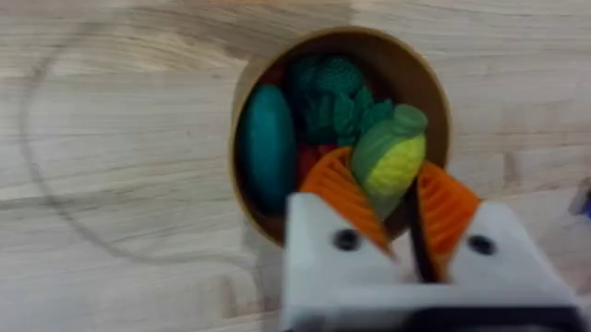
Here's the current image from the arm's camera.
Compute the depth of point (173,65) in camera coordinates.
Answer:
About 273 millimetres
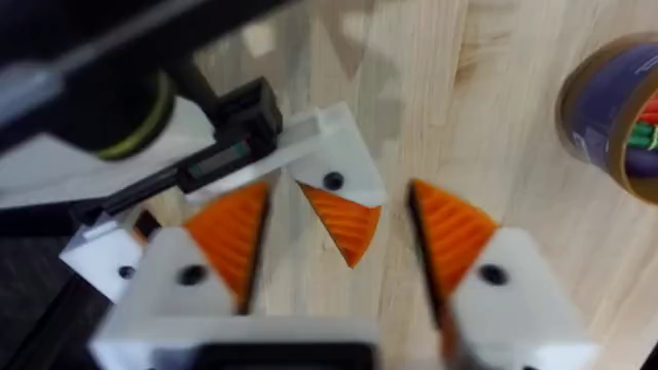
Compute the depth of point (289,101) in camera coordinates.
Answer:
About 356 millimetres
